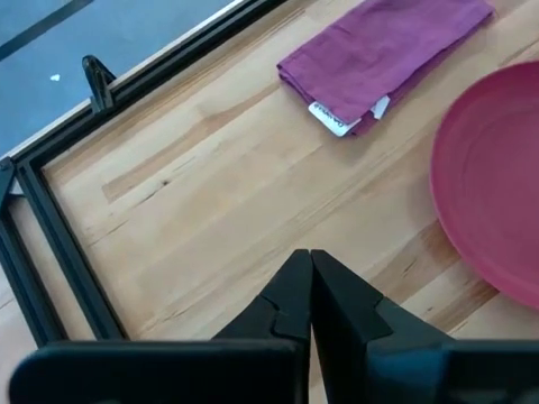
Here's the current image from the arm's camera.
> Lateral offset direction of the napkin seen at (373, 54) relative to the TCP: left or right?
The answer is right.
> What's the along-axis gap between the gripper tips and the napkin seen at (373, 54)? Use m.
0.351 m or so.
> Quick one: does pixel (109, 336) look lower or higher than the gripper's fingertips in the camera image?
Pixel (109, 336) is lower in the camera image.
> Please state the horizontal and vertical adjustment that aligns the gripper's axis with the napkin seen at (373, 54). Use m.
Move 0.092 m right and 0.076 m up.
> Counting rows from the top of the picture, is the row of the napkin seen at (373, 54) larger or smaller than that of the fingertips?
The row number is smaller for the napkin seen at (373, 54).
